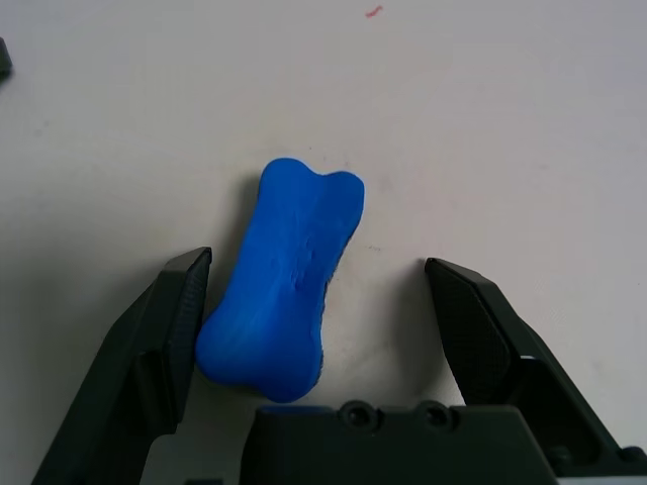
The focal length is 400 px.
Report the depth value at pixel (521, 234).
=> 155 millimetres
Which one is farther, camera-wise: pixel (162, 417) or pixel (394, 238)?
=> pixel (394, 238)
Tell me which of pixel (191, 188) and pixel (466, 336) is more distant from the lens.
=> pixel (191, 188)
